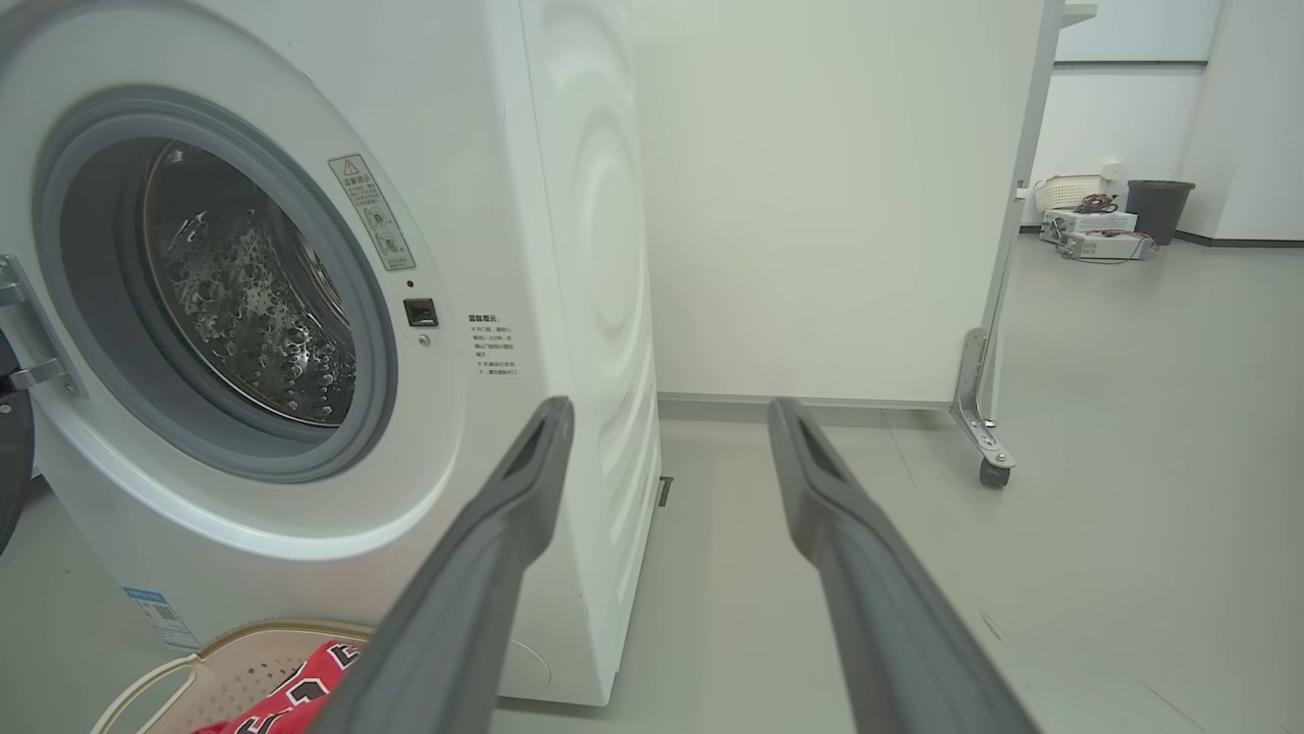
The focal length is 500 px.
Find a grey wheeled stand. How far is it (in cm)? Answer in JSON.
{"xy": [998, 462], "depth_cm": 83.2}
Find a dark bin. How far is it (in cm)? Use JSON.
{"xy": [1156, 197], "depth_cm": 273.3}
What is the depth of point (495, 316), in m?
0.341
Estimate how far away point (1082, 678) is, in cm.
54.4
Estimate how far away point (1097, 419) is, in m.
1.023
